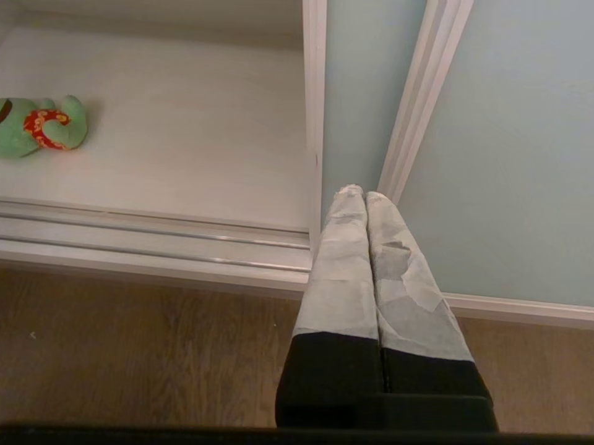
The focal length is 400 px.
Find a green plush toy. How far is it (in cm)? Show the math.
Pixel: (18, 125)
Endpoints: (21, 98), (23, 155)
Size in pixels = √((23 - 21)² + (155 - 98)²) = 57 px
Physical size ≈ 10.7 cm
Depth = focal length · physical size / size in pixels = 400 · 10.7 / 57 = 75.1 cm
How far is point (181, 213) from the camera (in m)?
0.719
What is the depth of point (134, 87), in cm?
83.5
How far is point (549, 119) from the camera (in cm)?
28.8
